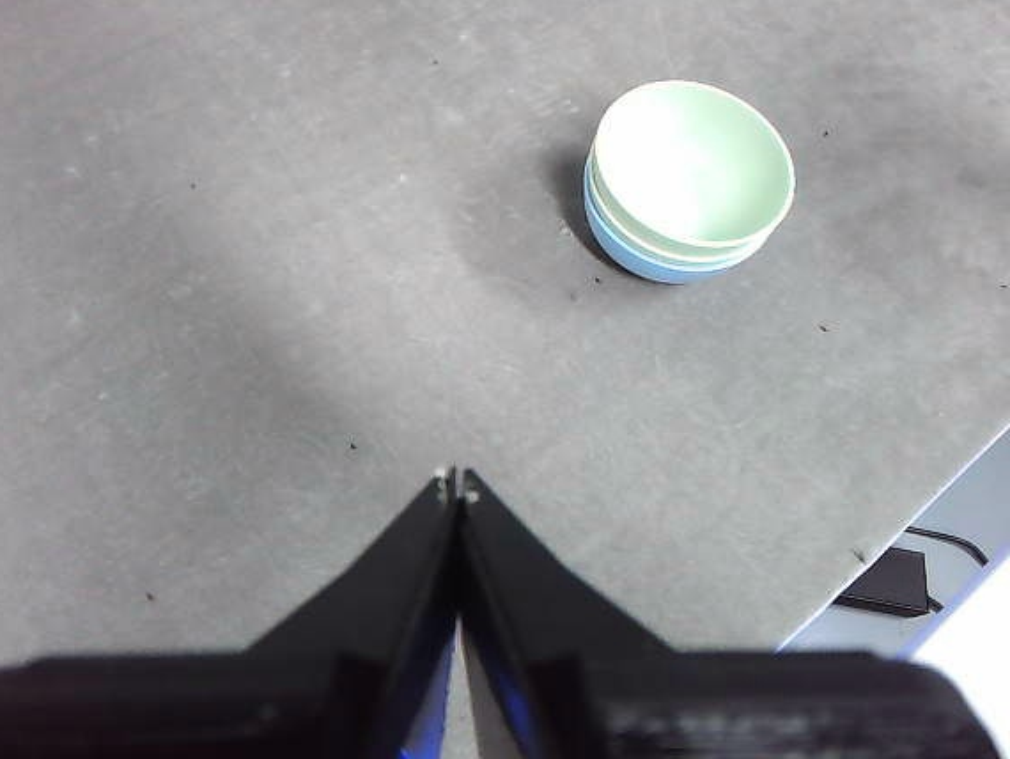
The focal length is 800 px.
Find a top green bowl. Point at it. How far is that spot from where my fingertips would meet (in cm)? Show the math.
Where the fingertips would meet: at (455, 496), depth ≈ 13.3 cm
Top green bowl: at (693, 169), depth ≈ 59.5 cm
Ahead = object depth − fingertip depth = 59.5 − 13.3 = 46.2 cm
Right of the fingertips ≈ 17.5 cm
Down from the fingertips ≈ -14.9 cm
Straight-line distance = √(ahead² + right² + down²) = √(46.2² + 17.5² + (-14.9)²) = 51.6 cm
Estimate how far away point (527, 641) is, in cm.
8.0
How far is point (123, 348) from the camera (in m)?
0.546
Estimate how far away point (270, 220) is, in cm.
60.1
